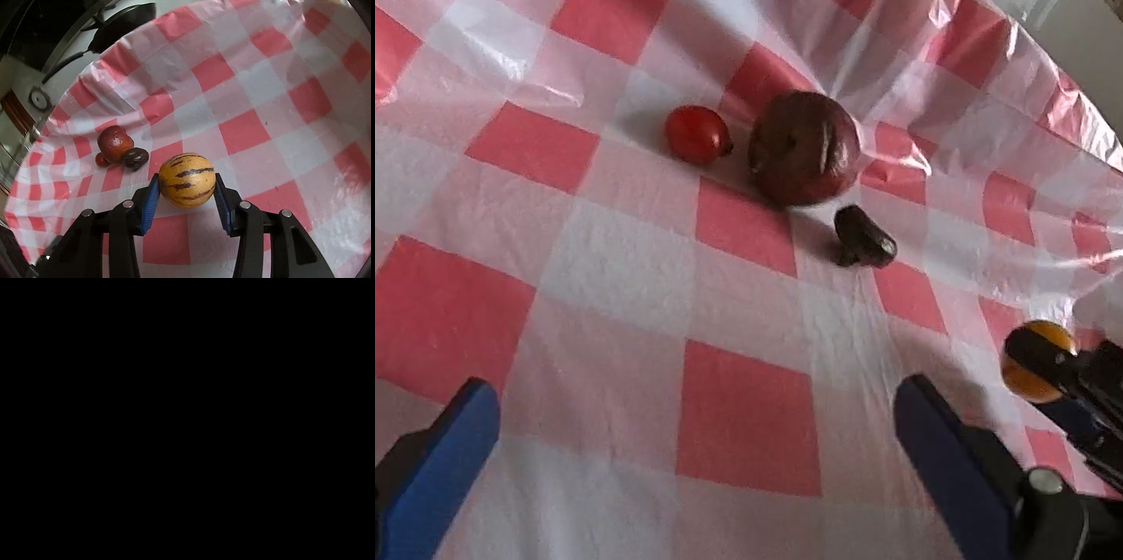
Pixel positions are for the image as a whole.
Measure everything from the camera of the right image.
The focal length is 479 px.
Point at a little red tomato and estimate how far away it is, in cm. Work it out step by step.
Position in the image: (695, 132)
Edges: (680, 106), (711, 163)
Size in the image = √((711 - 680)² + (163 - 106)²) = 65 px
True size ≈ 3.6 cm
Depth = focal length × true size / size in the image = 479 × 3.6 / 65 = 26.5 cm
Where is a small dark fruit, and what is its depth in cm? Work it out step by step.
Position in the image: (862, 240)
Edges: (865, 211), (865, 266)
Size in the image = 266 - 211 = 55 px
True size ≈ 3.0 cm
Depth = focal length × true size / size in the image = 479 × 3.0 / 55 = 26.1 cm
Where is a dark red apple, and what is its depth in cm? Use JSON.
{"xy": [803, 158], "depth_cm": 24.1}
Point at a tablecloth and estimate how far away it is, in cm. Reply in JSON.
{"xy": [467, 124], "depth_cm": 20.7}
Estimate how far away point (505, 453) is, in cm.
11.8
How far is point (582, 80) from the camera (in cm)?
25.7
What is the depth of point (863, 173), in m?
0.32
